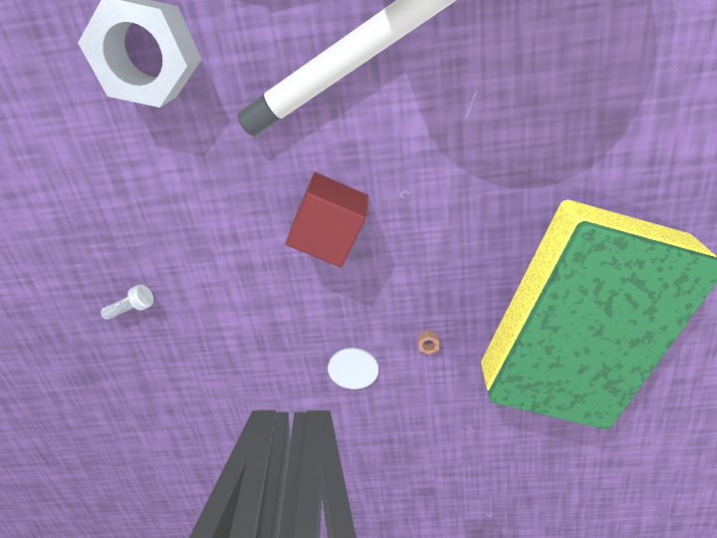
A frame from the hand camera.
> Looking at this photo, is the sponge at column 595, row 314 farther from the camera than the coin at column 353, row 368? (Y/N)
N
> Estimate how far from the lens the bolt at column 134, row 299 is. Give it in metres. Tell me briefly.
0.234m or so.
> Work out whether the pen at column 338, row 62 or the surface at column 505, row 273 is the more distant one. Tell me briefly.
The surface at column 505, row 273.
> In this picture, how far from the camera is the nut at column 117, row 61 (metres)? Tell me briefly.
Roughly 0.185m.
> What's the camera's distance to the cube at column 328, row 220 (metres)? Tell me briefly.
The camera is 0.196m from the cube at column 328, row 220.
